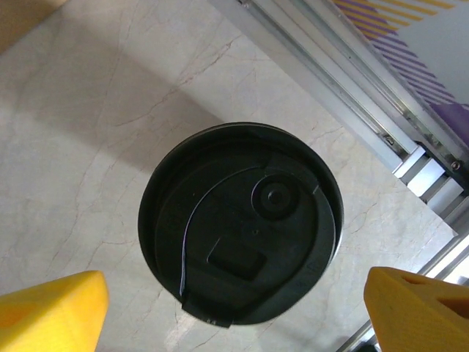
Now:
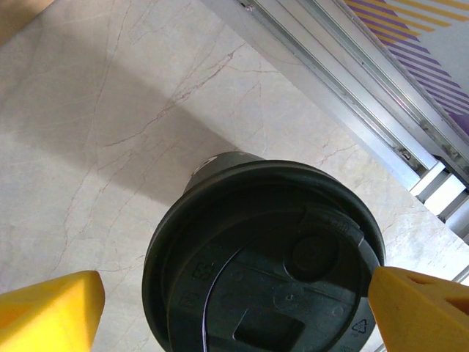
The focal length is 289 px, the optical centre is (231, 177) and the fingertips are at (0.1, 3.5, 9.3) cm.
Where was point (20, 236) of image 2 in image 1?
[34, 209]
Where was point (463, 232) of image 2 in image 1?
[444, 213]
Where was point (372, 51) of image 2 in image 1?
[358, 46]
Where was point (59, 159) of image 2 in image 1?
[73, 137]
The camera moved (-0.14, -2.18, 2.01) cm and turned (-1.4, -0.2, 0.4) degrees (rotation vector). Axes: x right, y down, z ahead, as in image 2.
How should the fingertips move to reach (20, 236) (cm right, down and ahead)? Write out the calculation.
Match in image 1: (34, 209)
Lens distortion: small
With the camera's turn undone = (34, 209) rotated by (1.4, 0.2, -0.4) degrees = (36, 203)
Parallax in y = 203 - 236 = -33 px
Pixels from centre = 203 - 177 = 26 px
Depth = (focal length * move down - pixels from centre * move ahead) / parallax = (289 * (-2.18) - 26 * 2.01) / (-33) = (-630.02 - 52.26) / (-33) = -682.28 / (-33) = 20.7 cm
Right of the camera ~ -15.3 cm
Down from the camera ~ 4.3 cm
From the fingertips = (right, down, depth) - fingertips = (-15.3, 4.3, 20.7) - (0.1, 3.5, 9.3) = (-15.4, 0.8, 11.4) cm
If I closed now, would that point be between the fingertips? no
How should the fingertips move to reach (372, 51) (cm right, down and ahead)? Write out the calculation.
Match in image 1: (358, 46)
Lens distortion: small
With the camera's turn undone = (358, 46) rotated by (1.4, 0.2, -0.4) degrees = (360, 36)
Parallax in y = 36 - 51 = -15 px
Pixels from centre = 36 - 177 = -141 px
Depth = (focal length * move down - pixels from centre * move ahead) / parallax = (289 * (-2.18) - (-141) * 2.01) / (-15) = (-630.02 - (-283.41)) / (-15) = -346.61 / (-15) = 23.1 cm
Right of the camera ~ 11.5 cm
Down from the camera ~ -10.1 cm
From the fingertips = (right, down, depth) - fingertips = (11.5, -10.1, 23.1) - (0.1, 3.5, 9.3) = (11.4, -13.6, 13.8) cm
If I closed now, would that point be between the fingertips? no
